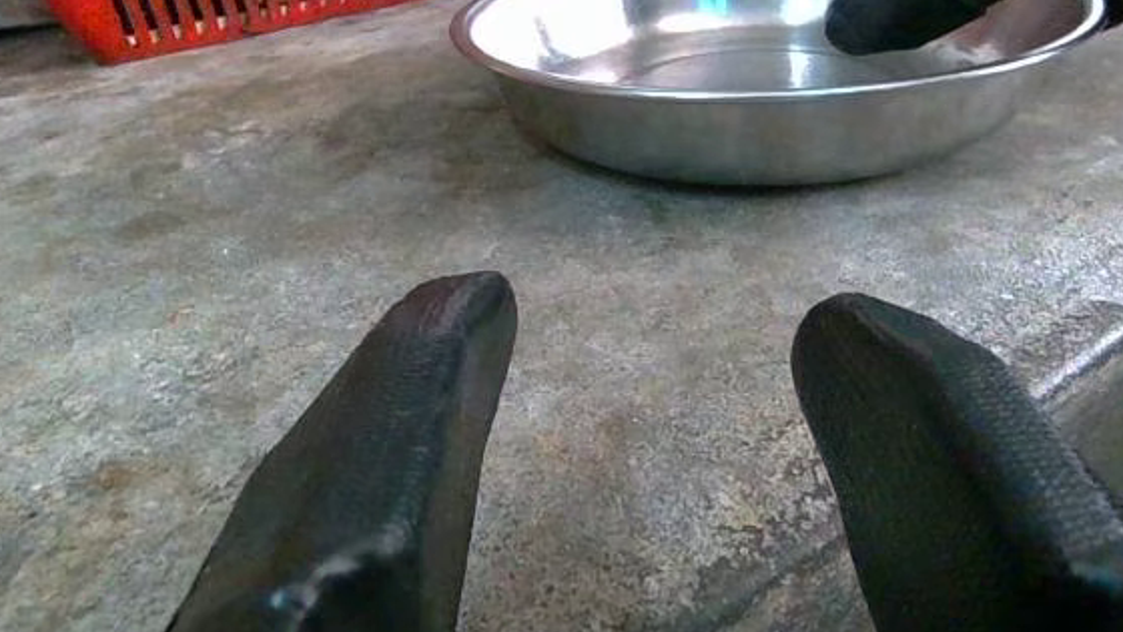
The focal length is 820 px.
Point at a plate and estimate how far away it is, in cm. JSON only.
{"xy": [757, 53], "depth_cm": 27.6}
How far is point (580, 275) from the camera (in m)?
0.166
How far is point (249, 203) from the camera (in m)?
0.213
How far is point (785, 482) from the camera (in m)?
0.114
